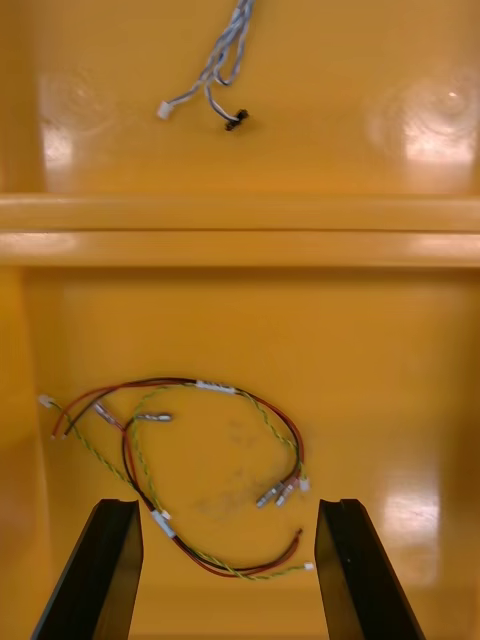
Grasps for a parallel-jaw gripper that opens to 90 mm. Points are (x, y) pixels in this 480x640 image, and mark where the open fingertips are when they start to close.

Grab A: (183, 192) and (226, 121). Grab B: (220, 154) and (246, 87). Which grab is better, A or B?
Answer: B

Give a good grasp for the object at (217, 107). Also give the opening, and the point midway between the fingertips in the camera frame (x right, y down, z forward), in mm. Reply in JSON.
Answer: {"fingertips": [[170, 114], [286, 119]], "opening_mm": 64, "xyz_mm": [-2, -111, 215]}

